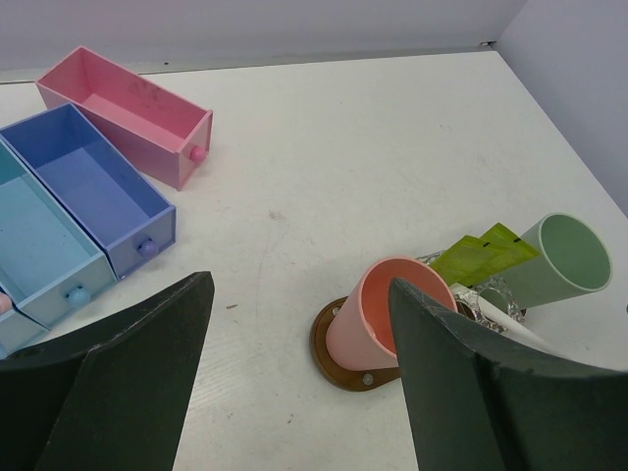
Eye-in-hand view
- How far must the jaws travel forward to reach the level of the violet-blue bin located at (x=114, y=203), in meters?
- 0.220 meters.
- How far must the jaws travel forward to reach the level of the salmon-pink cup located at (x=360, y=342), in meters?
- 0.050 meters.
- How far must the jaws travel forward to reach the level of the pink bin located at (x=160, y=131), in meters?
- 0.328 meters.
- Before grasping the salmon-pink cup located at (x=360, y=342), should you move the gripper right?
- Yes.
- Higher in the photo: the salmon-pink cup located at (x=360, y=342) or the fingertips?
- The fingertips.
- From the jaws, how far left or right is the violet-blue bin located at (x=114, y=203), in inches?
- Left by 8.7 inches.
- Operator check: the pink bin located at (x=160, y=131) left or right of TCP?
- Left.
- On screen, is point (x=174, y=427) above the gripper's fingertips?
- No.
